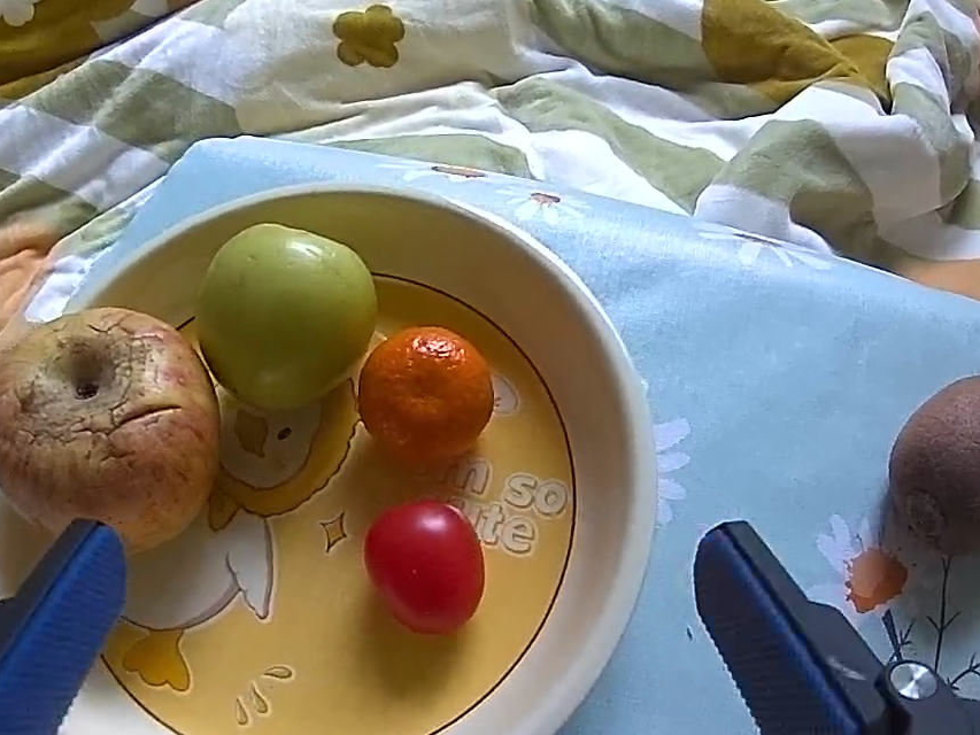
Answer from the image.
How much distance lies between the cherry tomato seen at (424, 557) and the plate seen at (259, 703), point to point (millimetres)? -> Best guess: 67 mm.
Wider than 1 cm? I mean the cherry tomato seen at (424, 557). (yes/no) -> Yes.
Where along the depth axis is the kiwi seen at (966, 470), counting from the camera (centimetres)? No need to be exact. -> About 15 cm.
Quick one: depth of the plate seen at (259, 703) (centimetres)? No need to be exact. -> I'd estimate 18 cm.
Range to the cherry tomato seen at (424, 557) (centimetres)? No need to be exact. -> That's 17 cm.
